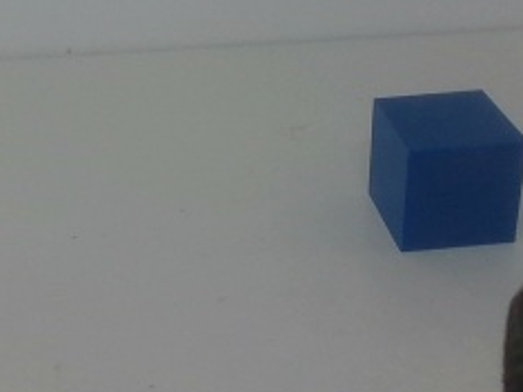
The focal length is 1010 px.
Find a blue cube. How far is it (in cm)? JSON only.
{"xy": [448, 145], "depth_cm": 42.1}
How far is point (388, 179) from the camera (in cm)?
44.7
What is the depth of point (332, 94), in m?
0.58
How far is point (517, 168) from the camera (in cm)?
42.7
